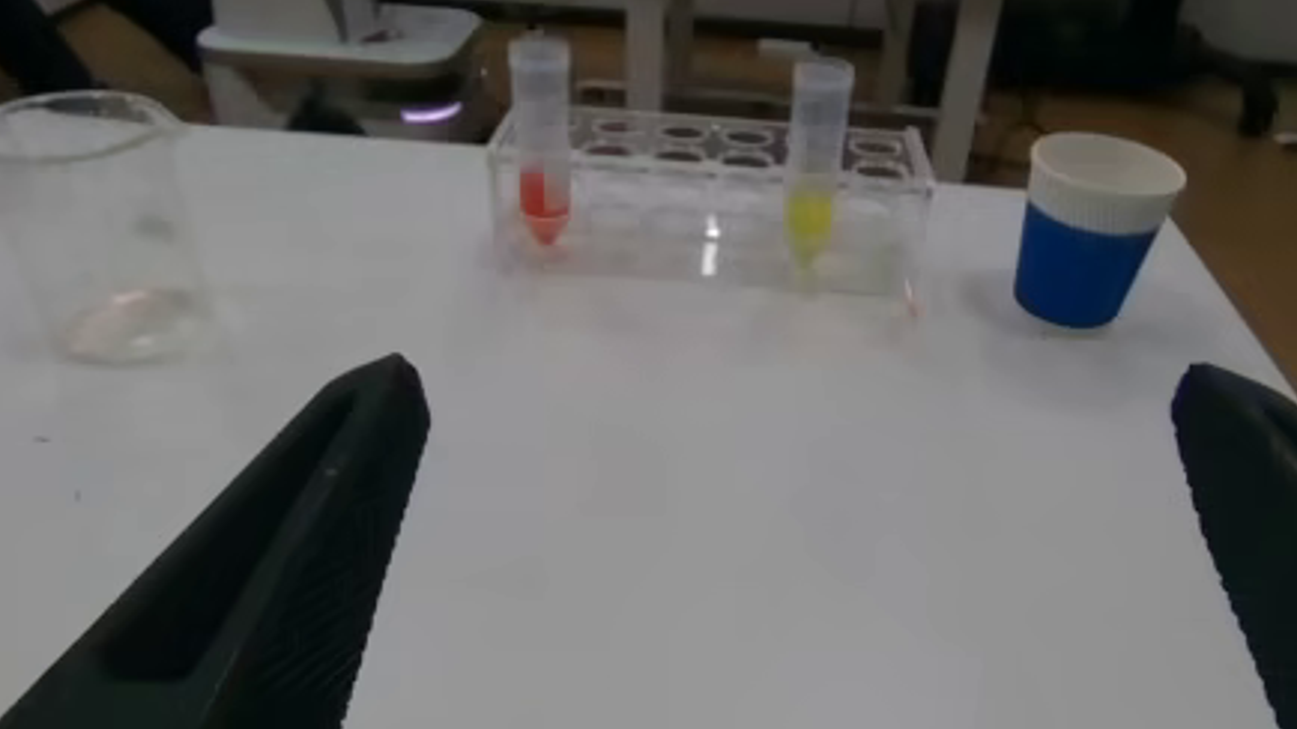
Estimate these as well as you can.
Q1. Not the length, the width: how wide is the cup @ [1104, 183]? (in centimeters)
A1. 6.4cm

Q2. Need the cup @ [1104, 183]'s length. (in centimeters)
A2. 10.1cm

Q3. How far is the cup @ [1104, 183] from me, looking through this camera? (in centimeters)
A3. 51.8cm

